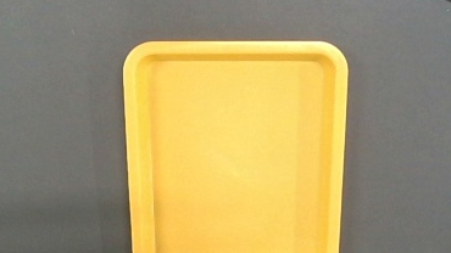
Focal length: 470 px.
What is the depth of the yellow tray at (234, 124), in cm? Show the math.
Actual size ≈ 26.2 cm
Edge pixels: (128, 170), (341, 170)
Apparent size = 341 - 128 = 213 px
Distance = focal length · actual size / apparent size = 470 · 26.2 / 213 = 57.8 cm
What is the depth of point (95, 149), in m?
0.61
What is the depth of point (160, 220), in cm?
62.3
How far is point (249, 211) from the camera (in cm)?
61.9
